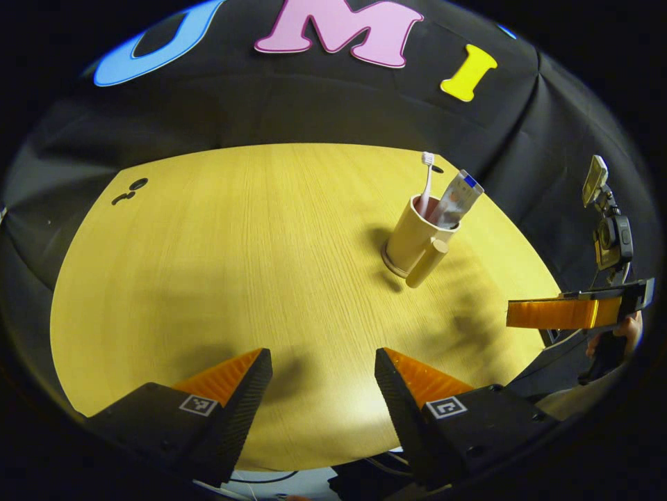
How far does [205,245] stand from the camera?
0.29m

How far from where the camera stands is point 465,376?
223mm

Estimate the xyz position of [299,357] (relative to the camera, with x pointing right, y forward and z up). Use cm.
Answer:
(-3.7, 22.1, -13.6)

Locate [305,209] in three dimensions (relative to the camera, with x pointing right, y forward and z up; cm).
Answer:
(-4.8, 37.8, 8.0)

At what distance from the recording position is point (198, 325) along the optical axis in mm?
219

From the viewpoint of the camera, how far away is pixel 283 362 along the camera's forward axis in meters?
0.21

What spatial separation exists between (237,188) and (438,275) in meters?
0.41

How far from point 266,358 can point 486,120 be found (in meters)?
0.91

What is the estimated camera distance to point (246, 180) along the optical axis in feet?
1.35

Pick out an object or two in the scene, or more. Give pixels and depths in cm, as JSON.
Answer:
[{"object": "wooden counter", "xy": [244, 264], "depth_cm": 28.7}]

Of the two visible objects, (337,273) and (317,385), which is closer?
(317,385)

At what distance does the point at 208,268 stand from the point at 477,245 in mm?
499

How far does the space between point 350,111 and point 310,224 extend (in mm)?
404

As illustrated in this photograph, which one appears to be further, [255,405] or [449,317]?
[449,317]

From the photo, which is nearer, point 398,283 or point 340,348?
point 340,348

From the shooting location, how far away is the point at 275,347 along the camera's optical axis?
0.22 metres

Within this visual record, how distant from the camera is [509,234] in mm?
459

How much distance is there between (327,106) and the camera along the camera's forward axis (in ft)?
1.50
